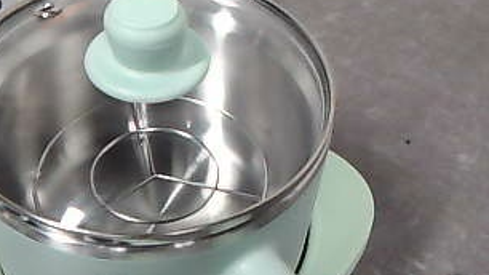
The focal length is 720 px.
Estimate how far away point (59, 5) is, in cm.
33.4
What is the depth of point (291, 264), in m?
0.309
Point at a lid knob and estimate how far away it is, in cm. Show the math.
Location: (149, 59)
Opposite edges: (104, 27), (205, 74)
Apparent size = √((205 − 104)² + (74 − 27)²) = 111 px
True size ≈ 4.2 cm
Depth = focal length × true size / apparent size = 720 × 4.2 / 111 = 27.2 cm
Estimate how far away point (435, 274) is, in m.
0.420
